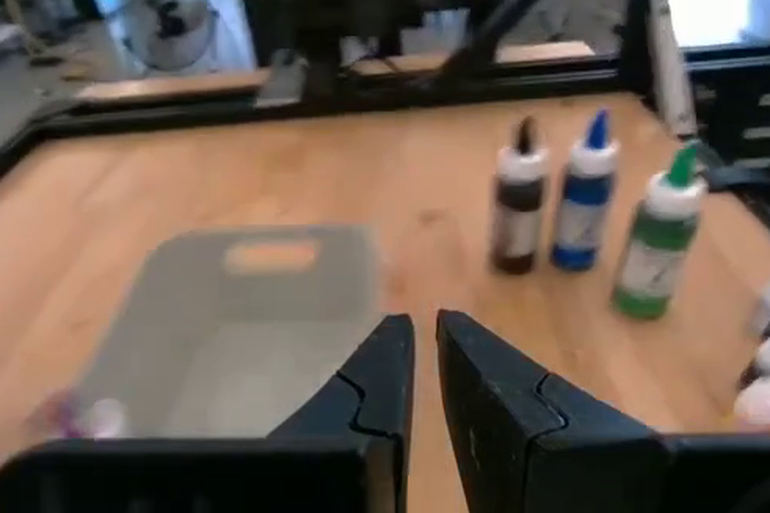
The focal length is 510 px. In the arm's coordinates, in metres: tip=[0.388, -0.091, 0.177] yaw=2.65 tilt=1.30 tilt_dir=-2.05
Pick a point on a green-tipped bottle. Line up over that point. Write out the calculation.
Green-tipped bottle: pixel (664, 225)
Spot straight below the gripper: below the picture
Gap right in the picture ≈ 0.148 m
Gap up in the picture ≈ 0.158 m
Picture right, in the arm's axes = (cos(yaw), sin(yaw)) = (cos(2.65), sin(2.65)) = (-0.882, 0.472)
Picture up, in the arm's axes = (-sin(yaw), cos(yaw)) = (-0.472, -0.882)
Move = gap right * picture right + gap up * picture up = 0.148 * (-0.882, 0.472) + 0.158 * (-0.472, -0.882) = (-0.205, -0.070) m
Goal = tip + move = (0.388, -0.091) + (-0.205, -0.070) = (0.183, -0.161) m
Distance to move = sqrt((-0.205)^2 + (-0.070)^2) = 0.217 m
Lined up before moving (within 0.02 m)? 0.217 >= 0.02, so no
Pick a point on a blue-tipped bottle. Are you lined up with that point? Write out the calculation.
Blue-tipped bottle: pixel (587, 185)
Spot straight below the gripper: below the picture
Gap right in the picture ≈ 0.120 m
Gap up in the picture ≈ 0.205 m
Picture right, in the arm's axes = (cos(yaw), sin(yaw)) = (cos(2.65), sin(2.65)) = (-0.882, 0.472)
Picture up, in the arm's axes = (-sin(yaw), cos(yaw)) = (-0.472, -0.882)
Move = gap right * picture right + gap up * picture up = 0.120 * (-0.882, 0.472) + 0.205 * (-0.472, -0.882) = (-0.203, -0.124) m
Goal = tip + move = (0.388, -0.091) + (-0.203, -0.124) = (0.185, -0.215) m
Distance to move = sqrt((-0.203)^2 + (-0.124)^2) = 0.238 m
Lined up (within 0.02 m)? 0.238 >= 0.02, so no
